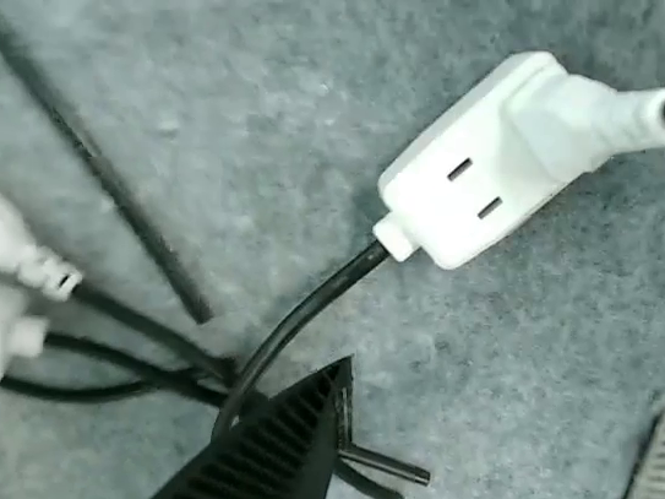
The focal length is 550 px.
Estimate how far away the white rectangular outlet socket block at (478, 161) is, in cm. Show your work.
Physical size ≈ 3.1 cm
Edges: (440, 118), (527, 218)
Size in pixels = √((527 − 440)² + (218 − 118)²) = 133 px
Distance = focal length × physical size / size in pixels = 550 × 3.1 / 133 = 12.8 cm
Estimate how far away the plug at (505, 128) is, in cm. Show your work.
Physical size ≈ 3.1 cm
Edges: (481, 83), (546, 201)
Size in pixels = √((546 − 481)² + (201 − 83)²) = 135 px
Distance = focal length × physical size / size in pixels = 550 × 3.1 / 135 = 12.6 cm
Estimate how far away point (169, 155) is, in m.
0.145
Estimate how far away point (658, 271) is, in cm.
16.2
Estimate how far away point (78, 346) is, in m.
0.160
